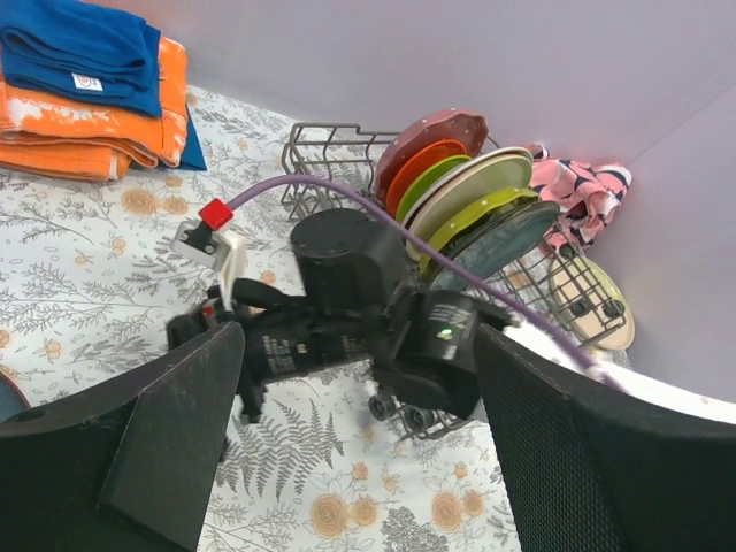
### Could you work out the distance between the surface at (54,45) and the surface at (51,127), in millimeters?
That's roughly 90 millimeters.

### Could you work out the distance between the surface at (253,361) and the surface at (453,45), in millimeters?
That's roughly 608 millimeters.

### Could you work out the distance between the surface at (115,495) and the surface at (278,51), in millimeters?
That's roughly 714 millimeters.

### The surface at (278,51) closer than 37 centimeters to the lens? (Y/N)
N

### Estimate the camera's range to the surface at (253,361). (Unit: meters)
It's roughly 0.327 meters from the lens.

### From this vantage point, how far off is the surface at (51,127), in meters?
It's about 0.459 meters away.

